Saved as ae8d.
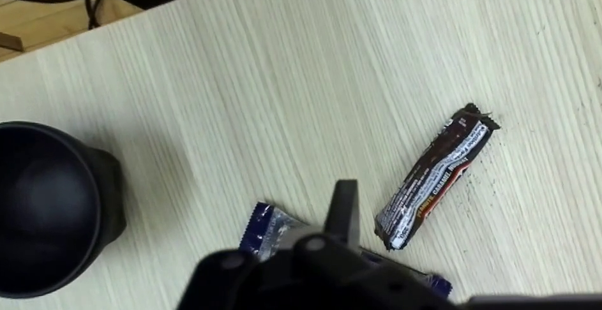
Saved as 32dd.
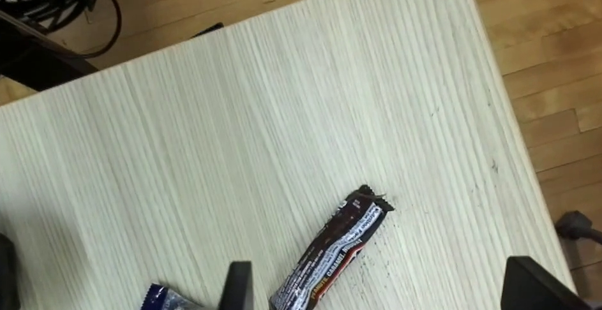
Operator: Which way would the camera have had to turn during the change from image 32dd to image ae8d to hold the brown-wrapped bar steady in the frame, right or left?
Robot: right
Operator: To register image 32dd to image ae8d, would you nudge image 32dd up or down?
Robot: up
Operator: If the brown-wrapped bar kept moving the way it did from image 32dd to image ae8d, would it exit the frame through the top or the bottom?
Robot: the top
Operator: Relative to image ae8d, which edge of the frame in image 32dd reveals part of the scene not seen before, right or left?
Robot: right
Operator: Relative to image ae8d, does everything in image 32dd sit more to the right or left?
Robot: left
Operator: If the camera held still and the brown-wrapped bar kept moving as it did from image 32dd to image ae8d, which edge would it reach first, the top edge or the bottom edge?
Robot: the top edge
